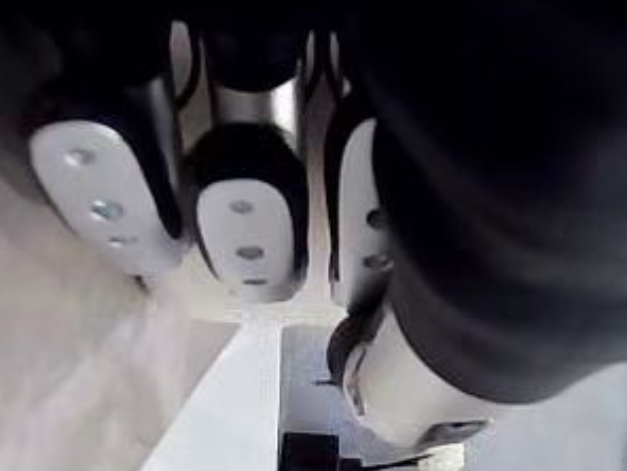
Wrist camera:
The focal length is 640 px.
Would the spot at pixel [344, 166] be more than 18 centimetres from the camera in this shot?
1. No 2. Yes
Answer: 1
